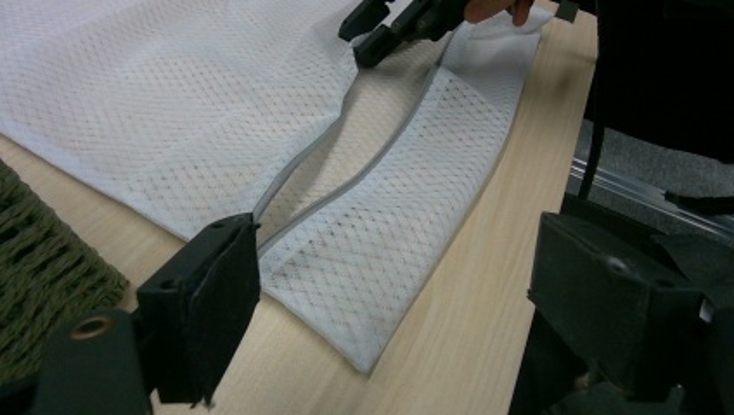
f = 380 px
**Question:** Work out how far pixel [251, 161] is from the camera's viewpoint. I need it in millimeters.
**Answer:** 234mm or so.

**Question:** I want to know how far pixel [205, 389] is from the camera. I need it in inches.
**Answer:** It's roughly 2.7in from the lens.

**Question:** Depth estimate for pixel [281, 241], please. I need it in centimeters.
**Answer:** Maybe 20.0cm.

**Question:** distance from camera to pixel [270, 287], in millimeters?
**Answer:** Depth: 182mm.

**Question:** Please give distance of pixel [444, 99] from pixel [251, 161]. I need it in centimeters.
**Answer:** They're about 15.0cm apart.

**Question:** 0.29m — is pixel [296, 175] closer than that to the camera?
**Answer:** yes

